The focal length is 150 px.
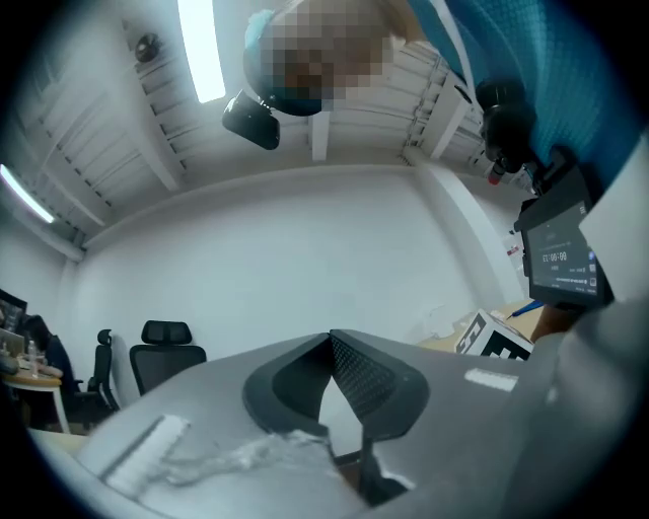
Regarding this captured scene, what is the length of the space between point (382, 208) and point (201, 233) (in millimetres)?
1773

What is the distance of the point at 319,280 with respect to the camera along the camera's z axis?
43.63 inches

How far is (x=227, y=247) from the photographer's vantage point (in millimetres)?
1147

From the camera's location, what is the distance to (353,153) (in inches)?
65.76

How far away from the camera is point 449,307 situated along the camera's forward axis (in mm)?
1089

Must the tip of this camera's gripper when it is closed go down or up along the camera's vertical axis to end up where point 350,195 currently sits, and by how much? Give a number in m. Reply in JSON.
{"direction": "up", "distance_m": 0.674}

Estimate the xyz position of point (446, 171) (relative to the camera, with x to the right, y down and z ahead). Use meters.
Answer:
(1.635, -1.138, 1.605)

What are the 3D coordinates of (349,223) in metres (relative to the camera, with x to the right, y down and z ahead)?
(0.207, -0.287, 1.344)

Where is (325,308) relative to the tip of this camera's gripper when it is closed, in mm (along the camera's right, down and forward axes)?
(-16, 317, 917)

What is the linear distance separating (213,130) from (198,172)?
21.97 inches

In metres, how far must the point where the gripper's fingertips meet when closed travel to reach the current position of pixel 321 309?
0.967

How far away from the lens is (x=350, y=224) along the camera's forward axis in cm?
133.9

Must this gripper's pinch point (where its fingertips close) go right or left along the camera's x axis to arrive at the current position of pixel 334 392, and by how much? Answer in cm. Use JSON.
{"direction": "right", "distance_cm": 4.3}

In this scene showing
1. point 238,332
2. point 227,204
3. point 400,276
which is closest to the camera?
point 238,332

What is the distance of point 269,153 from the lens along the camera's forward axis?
156.0 centimetres

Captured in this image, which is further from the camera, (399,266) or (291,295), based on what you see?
(399,266)

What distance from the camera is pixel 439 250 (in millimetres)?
1324

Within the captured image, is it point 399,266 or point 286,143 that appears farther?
point 286,143

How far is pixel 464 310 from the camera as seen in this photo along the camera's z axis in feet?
3.555

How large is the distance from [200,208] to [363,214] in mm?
1675

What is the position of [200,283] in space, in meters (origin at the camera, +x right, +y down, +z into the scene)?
(-0.993, 0.221, 0.999)

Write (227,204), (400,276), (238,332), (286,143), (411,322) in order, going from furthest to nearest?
(286,143), (227,204), (400,276), (411,322), (238,332)

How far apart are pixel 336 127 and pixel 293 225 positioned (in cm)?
126.8

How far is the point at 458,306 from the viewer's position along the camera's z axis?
1097mm

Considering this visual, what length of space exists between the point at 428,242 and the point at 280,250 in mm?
1384

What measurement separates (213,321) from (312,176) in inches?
64.65
